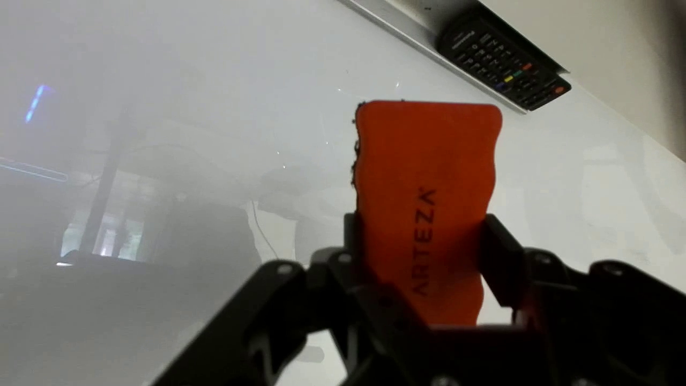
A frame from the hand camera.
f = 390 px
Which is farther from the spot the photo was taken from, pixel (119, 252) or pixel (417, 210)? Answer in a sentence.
That would be pixel (119, 252).
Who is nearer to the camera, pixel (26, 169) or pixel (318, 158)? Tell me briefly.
Looks like pixel (26, 169).
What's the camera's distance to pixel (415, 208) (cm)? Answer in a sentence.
The camera is 14.9 centimeters from pixel (415, 208).
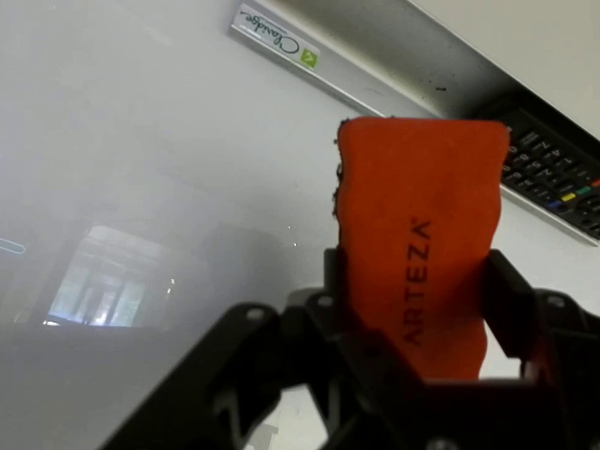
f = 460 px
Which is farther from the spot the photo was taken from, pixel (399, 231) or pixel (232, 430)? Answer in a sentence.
That would be pixel (399, 231).
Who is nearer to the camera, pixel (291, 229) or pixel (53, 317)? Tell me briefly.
Looks like pixel (53, 317).
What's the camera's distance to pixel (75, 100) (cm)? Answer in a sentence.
The camera is 22.1 centimeters from pixel (75, 100).
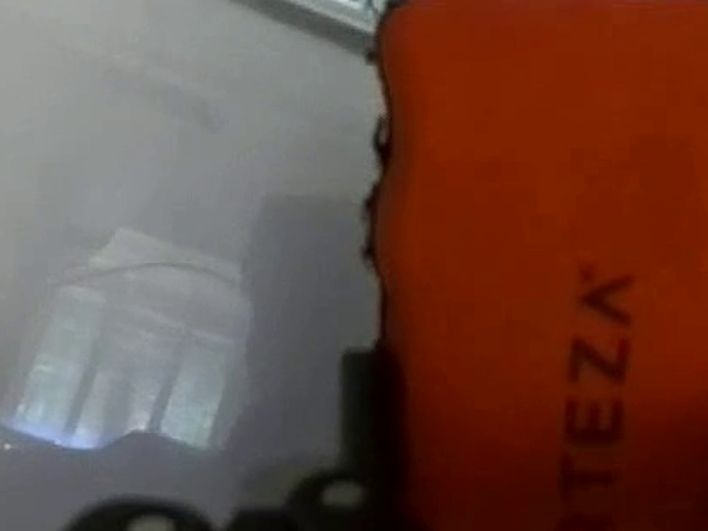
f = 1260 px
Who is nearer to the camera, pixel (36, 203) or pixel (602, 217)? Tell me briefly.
Looks like pixel (602, 217).
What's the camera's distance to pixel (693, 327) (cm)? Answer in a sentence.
The camera is 15.3 centimeters from pixel (693, 327).
